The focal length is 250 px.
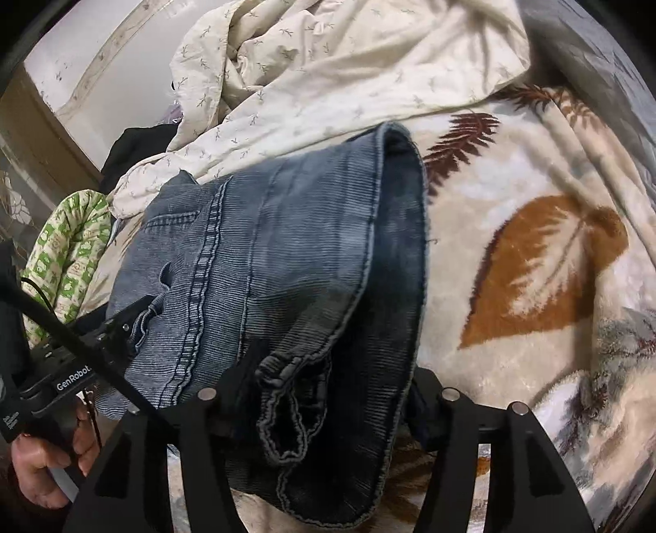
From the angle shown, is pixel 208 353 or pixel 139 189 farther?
pixel 139 189

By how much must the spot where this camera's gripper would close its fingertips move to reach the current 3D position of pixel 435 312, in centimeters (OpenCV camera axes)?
(6.2, -1.8, 0.8)

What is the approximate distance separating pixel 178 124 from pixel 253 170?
49.7 cm

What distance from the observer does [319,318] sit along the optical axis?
9.6cm

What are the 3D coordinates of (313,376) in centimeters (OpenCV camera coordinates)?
(-0.5, 3.6, 9.0)

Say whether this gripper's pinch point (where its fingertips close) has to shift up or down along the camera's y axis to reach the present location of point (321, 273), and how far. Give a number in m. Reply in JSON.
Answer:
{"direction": "up", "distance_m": 0.040}

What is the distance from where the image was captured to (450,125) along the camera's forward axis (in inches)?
8.76

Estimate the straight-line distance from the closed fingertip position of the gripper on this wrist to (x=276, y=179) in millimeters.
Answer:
102

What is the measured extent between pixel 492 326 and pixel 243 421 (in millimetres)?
134

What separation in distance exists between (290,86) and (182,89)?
0.197 meters

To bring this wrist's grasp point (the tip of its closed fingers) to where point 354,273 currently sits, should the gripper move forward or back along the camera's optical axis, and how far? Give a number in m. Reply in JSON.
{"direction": "back", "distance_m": 0.026}

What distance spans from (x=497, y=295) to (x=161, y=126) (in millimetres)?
672

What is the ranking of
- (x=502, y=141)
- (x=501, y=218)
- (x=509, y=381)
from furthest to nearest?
(x=502, y=141)
(x=501, y=218)
(x=509, y=381)

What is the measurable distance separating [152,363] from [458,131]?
0.342 meters

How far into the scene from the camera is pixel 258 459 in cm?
7.9

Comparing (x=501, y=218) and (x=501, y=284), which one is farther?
(x=501, y=218)

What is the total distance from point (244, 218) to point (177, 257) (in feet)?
0.196

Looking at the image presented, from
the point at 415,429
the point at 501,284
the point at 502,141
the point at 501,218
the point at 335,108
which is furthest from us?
the point at 335,108

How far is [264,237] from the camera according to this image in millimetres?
128

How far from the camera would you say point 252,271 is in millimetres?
124

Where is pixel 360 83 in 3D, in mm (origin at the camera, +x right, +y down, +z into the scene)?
(47, -280, 272)

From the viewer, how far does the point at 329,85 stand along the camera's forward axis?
0.953 feet

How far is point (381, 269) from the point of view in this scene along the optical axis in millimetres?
104

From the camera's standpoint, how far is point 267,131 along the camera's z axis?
29.6 centimetres

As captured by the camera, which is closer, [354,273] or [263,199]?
[354,273]

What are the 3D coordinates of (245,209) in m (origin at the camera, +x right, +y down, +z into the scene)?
(-0.048, -0.042, 0.140)

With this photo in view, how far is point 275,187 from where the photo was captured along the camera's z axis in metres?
0.137
